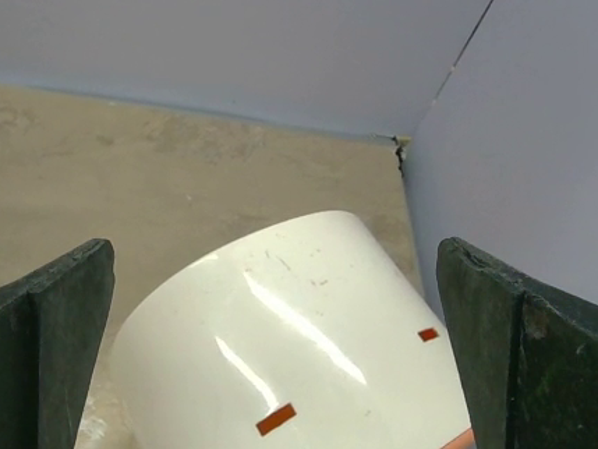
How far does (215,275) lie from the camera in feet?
1.102

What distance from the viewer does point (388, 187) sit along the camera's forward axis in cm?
75.6

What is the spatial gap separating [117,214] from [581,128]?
1.595 ft

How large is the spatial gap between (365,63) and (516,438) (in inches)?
26.51

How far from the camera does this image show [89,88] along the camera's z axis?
72.5 cm

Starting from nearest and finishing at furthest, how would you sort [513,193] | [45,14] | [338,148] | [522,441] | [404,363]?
[522,441], [404,363], [513,193], [45,14], [338,148]

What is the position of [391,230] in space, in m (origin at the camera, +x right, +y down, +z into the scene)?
(0.118, 0.007, 0.713)

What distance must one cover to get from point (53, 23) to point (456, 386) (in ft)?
2.023

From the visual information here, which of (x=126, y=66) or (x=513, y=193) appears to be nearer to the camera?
(x=513, y=193)

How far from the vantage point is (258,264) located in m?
0.340

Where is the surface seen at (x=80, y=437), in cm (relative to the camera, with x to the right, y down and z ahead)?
(-19.5, 18.9, 48.7)

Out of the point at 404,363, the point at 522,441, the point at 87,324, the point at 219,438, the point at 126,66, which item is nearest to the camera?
the point at 522,441

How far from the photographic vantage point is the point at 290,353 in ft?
1.025

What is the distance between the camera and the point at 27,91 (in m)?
0.697

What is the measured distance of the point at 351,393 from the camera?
0.303 meters

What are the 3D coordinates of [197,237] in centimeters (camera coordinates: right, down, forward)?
(-11.8, 1.5, 63.3)

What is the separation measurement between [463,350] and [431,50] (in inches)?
25.67

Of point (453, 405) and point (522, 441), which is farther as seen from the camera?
point (453, 405)

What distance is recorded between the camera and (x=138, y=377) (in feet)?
1.149

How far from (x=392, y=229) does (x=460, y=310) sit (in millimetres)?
584

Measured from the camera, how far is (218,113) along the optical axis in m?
0.759

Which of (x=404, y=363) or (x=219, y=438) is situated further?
(x=404, y=363)

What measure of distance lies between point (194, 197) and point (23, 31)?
0.303 metres
